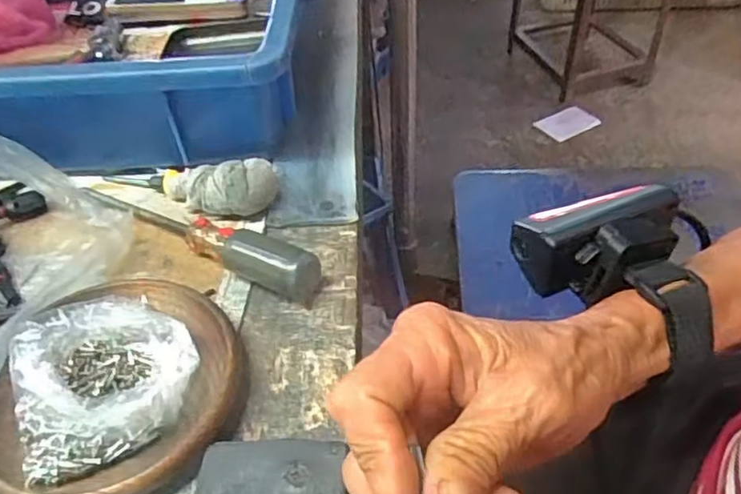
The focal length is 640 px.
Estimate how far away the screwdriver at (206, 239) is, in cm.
35.4
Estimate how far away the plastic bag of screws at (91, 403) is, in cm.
27.5
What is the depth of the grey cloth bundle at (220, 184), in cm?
36.6
